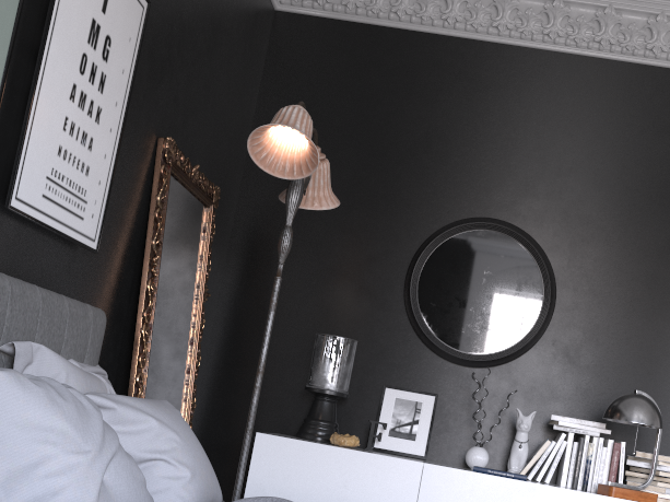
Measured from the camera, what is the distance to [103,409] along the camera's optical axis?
304cm

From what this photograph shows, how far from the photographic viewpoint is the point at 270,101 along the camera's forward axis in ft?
20.6

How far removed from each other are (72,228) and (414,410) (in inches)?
106

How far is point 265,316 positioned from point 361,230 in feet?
2.63

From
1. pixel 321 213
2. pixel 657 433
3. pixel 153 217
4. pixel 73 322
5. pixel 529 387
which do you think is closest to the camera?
pixel 73 322

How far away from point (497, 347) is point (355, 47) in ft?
6.90

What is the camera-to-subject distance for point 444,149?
6085mm

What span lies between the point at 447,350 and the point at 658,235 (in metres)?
1.46

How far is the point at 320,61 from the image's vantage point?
248 inches

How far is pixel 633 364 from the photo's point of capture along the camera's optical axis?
5683mm

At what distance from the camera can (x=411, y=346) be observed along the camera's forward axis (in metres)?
5.88

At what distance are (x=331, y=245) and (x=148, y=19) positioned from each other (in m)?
2.12

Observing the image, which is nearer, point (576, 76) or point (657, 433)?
point (657, 433)

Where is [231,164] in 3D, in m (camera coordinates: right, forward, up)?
(-0.62, 5.94, 0.51)

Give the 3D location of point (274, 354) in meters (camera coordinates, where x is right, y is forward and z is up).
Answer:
(-0.37, 5.97, -0.64)

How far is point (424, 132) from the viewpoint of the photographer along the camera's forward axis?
6.12 metres

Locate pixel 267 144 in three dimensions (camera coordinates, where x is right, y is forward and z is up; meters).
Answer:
(-0.29, 4.33, 0.46)

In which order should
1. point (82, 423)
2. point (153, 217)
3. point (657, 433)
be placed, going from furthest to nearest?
point (657, 433)
point (153, 217)
point (82, 423)

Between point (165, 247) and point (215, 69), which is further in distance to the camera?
point (215, 69)

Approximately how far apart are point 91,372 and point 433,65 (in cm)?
346

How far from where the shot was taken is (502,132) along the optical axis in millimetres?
6059

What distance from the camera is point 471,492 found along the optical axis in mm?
5027
